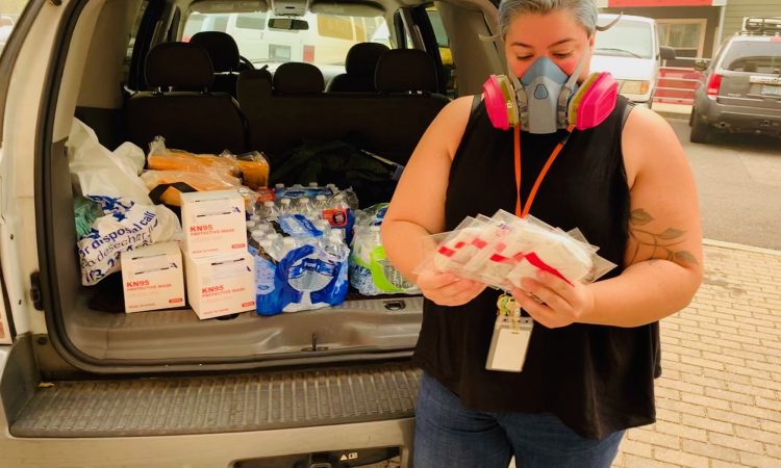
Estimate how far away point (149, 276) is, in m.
2.311
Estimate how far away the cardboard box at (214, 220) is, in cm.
225.8
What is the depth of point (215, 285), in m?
2.281
